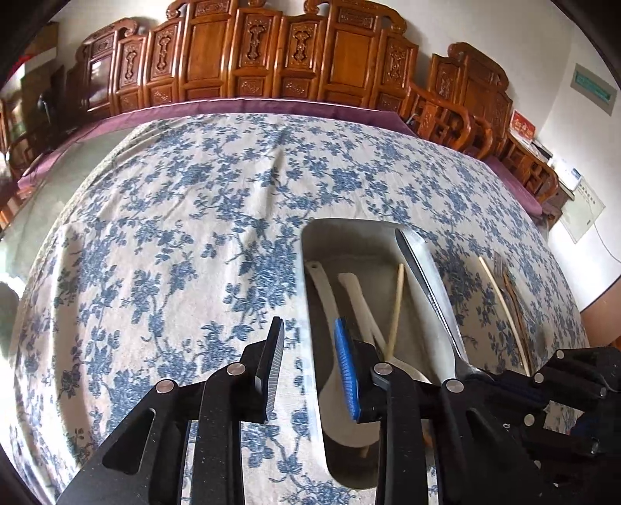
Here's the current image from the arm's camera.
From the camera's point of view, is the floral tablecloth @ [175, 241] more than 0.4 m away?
nope
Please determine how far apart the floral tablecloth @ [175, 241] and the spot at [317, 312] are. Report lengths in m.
Just about 0.173 m.
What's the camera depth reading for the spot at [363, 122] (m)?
Estimated at 0.842 m.
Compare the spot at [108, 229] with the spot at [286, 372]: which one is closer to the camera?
The spot at [286, 372] is closer to the camera.
